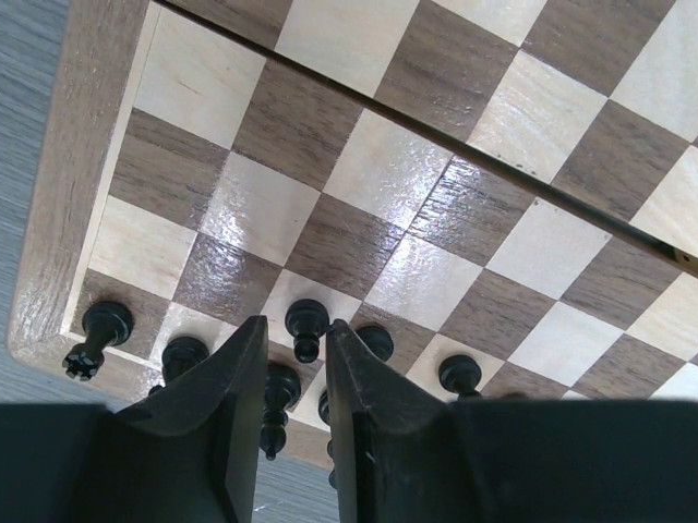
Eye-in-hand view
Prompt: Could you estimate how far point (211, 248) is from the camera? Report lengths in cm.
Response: That's 15.5 centimeters.

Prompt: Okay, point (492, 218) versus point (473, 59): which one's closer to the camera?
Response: point (473, 59)

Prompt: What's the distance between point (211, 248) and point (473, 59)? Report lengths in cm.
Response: Somewhere around 9.8 centimeters.

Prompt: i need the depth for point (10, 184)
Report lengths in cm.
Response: Somewhere near 16.5 centimeters.

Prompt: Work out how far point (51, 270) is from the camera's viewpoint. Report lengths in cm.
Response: 15.4 centimeters.

